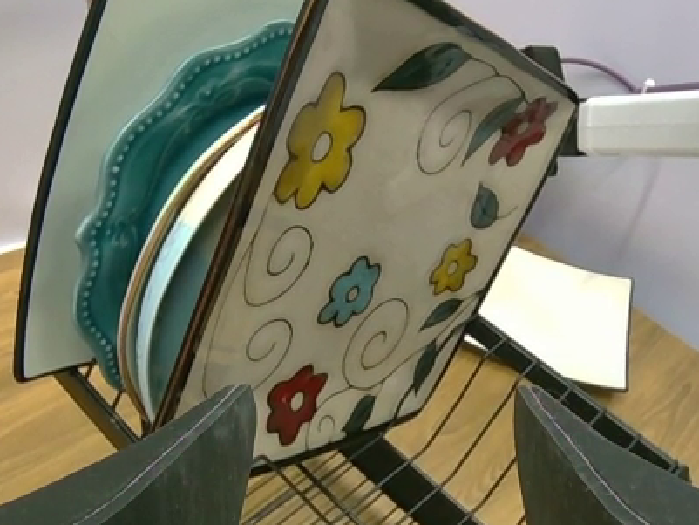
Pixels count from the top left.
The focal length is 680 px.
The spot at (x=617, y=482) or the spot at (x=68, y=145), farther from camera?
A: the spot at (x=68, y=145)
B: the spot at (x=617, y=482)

A

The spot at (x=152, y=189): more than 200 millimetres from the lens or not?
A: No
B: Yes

B

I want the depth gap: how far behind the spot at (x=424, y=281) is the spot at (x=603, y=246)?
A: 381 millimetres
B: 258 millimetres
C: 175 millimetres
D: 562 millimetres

D

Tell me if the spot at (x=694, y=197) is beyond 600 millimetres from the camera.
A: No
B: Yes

B

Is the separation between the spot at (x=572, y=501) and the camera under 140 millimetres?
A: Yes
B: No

A

